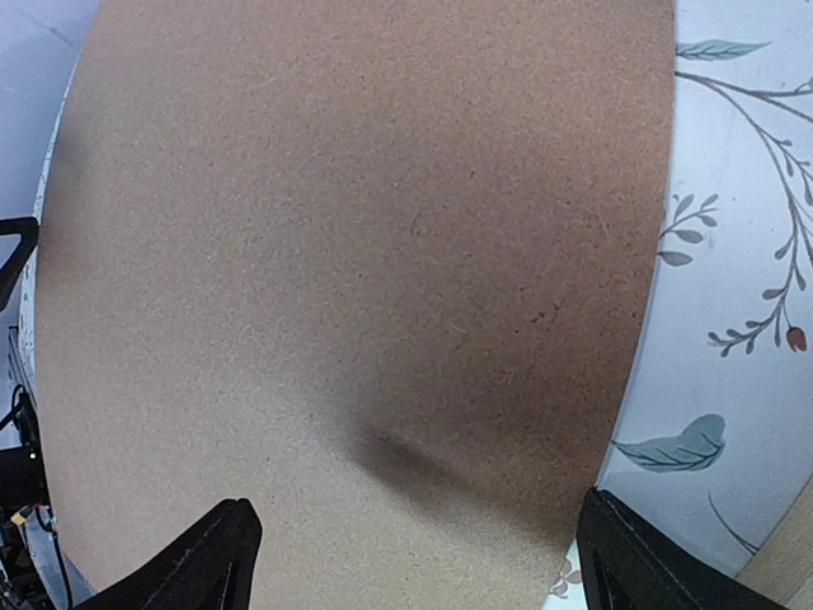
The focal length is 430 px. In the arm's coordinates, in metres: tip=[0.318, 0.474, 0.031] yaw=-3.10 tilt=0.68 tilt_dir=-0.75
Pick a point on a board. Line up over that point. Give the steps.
Board: pixel (357, 229)
Where the gripper would land: (449, 495)
Offset right in the picture ~ -0.026 m
Offset up in the picture ~ 0.074 m
Picture right, in the arm's axes = (cos(yaw), sin(yaw)) = (cos(-3.10), sin(-3.10)) = (-0.999, -0.042)
Picture up, in the arm's axes = (-sin(yaw), cos(yaw)) = (0.042, -0.999)
Move = offset right * picture right + offset up * picture up = -0.026 * (-0.999, -0.042) + 0.074 * (0.042, -0.999) = (0.029, -0.073) m
Goal = tip + move = (0.318, 0.474) + (0.029, -0.073) = (0.347, 0.401) m
Length of the move = sqrt(0.029**2 + (-0.073)**2) = 0.079 m
Lined up before the move (within 0.02 m)? 0.079 >= 0.02, so no
